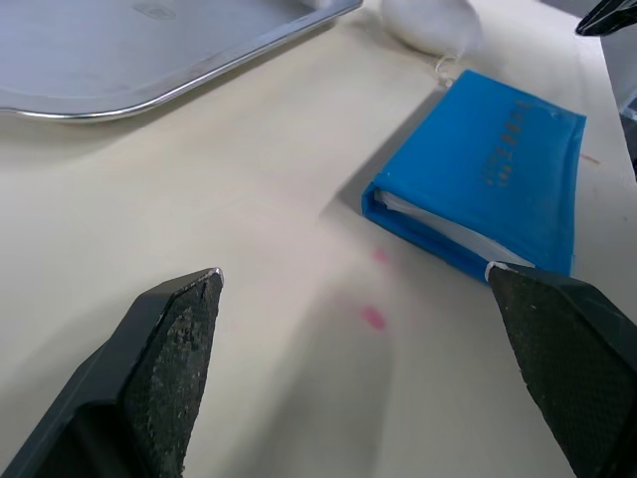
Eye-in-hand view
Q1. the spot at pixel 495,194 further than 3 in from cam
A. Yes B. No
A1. A

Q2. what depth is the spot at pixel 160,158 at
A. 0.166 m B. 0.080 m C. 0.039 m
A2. A

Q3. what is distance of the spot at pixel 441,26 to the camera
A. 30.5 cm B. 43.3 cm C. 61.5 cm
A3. A

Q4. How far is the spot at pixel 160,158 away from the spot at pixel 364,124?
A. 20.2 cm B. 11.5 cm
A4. B

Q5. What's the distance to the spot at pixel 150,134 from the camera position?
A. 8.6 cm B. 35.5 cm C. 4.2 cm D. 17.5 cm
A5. D

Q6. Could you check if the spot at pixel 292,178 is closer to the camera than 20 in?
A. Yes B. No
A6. A

